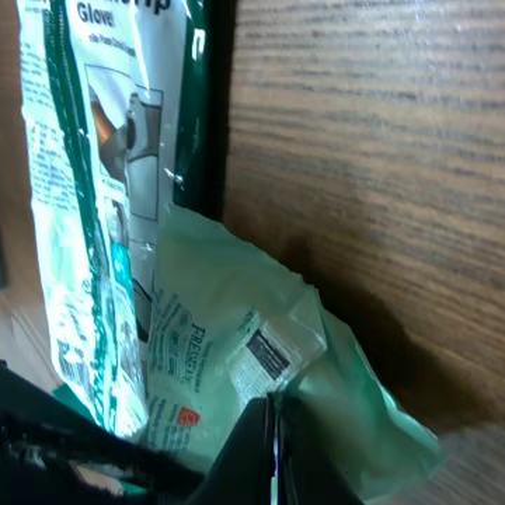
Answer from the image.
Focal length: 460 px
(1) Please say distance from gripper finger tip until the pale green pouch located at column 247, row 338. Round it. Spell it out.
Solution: Two centimetres
